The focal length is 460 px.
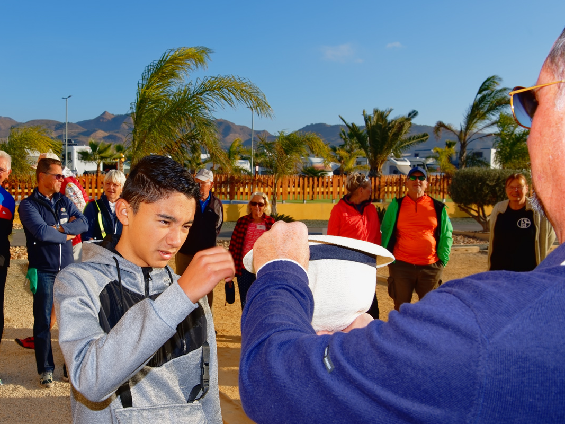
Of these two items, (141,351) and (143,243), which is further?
(143,243)

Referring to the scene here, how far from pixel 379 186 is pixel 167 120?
16392 mm

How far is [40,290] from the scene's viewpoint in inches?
174

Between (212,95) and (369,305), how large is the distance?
7626 mm

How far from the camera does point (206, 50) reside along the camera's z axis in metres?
8.70

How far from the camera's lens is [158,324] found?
121cm

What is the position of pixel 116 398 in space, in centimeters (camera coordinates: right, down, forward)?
(-59, 66, 160)

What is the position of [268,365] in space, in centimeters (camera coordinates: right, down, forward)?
(-3, 29, 86)

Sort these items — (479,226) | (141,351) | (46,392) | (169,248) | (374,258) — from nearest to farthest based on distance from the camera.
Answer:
(141,351)
(374,258)
(169,248)
(46,392)
(479,226)

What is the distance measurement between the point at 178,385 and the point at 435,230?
4.30 m

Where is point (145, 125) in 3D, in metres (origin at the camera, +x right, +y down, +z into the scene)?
(-2.53, -1.60, 8.40)

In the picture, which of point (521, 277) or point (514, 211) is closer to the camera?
point (521, 277)

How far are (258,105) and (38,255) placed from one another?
5.23 meters

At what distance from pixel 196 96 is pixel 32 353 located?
5220 mm

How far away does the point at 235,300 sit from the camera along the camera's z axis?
7.42m

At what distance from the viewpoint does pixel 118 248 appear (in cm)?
193

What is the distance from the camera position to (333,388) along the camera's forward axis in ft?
2.58

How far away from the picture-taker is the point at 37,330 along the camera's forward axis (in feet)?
14.2

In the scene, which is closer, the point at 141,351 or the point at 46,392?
the point at 141,351

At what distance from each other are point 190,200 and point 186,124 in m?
6.86

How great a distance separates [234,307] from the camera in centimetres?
705

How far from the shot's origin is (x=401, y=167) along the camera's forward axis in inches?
2112

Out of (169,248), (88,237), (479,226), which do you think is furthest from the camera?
(479,226)
